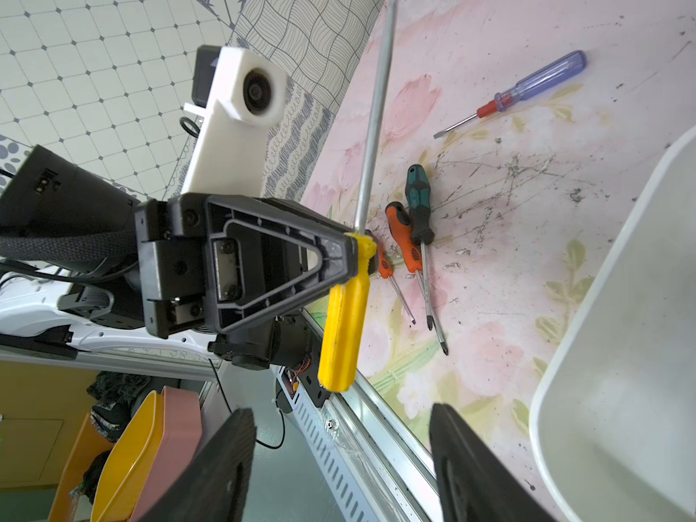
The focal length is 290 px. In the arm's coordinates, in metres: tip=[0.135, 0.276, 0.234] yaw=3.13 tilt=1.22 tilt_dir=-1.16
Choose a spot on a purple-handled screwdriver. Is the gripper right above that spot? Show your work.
Purple-handled screwdriver: pixel (535, 81)
Going straight down, the gripper lands at: (527, 439)
Gap right in the image ≈ 0.091 m
Gap up in the image ≈ 0.307 m
Image right, in the arm's axes = (cos(yaw), sin(yaw)) = (cos(3.13), sin(3.13)) = (-1.000, 0.012)
Image up, in the arm's axes = (-sin(yaw), cos(yaw)) = (-0.012, -1.000)
Move = gap right × image right + gap up × image up = 0.091 × (-1.000, 0.012) + 0.307 × (-0.012, -1.000) = (-0.095, -0.306) m
Target = tip + move = (0.135, 0.276) + (-0.095, -0.306) = (0.040, -0.030) m
Length of the move = √((-0.095)² + (-0.306)²) = 0.320 m
Lined up (within 0.02 m)? 0.320 ≥ 0.02, so no
